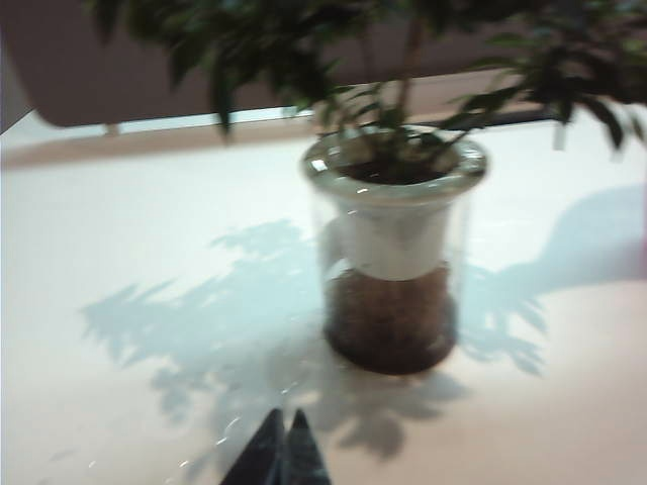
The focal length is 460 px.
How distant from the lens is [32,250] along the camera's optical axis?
0.470m

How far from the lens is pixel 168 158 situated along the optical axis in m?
0.656

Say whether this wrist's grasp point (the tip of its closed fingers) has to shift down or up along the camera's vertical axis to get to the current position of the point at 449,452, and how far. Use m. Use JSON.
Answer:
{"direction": "down", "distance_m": 0.081}

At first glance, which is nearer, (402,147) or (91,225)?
(402,147)

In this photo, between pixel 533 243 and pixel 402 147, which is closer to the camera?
pixel 402 147

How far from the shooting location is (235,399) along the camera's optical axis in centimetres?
30.2

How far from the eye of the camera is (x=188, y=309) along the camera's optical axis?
1.245 feet

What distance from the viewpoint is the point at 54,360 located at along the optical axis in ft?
1.117

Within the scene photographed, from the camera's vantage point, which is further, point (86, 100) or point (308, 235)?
point (86, 100)

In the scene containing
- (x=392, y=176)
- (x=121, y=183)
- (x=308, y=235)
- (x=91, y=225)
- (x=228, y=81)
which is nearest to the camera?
(x=228, y=81)

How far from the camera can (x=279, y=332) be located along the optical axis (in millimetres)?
350

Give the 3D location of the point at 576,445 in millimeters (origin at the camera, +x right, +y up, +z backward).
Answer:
(138, -114, -261)

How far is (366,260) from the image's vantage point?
0.870ft

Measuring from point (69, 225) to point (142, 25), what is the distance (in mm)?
380

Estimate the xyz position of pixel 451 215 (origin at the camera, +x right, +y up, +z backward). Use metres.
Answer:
(0.065, 0.015, -0.252)

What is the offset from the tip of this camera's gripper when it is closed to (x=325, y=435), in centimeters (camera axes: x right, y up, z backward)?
(0.5, -7.7, -18.0)

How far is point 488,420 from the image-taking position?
0.277 m

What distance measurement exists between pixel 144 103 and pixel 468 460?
67.9 cm

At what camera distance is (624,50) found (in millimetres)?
201

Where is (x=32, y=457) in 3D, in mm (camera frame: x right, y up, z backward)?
(-179, -128, -274)

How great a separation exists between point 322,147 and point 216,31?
4.32 inches

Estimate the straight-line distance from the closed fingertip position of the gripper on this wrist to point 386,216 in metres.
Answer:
0.159

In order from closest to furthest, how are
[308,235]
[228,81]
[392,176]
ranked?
[228,81] → [392,176] → [308,235]

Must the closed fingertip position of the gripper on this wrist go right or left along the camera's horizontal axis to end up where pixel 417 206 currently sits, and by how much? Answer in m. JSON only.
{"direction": "right", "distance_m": 0.053}

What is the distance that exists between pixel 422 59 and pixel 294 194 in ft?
1.152

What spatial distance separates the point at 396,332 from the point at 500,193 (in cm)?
28.4

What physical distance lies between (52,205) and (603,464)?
1.947 feet
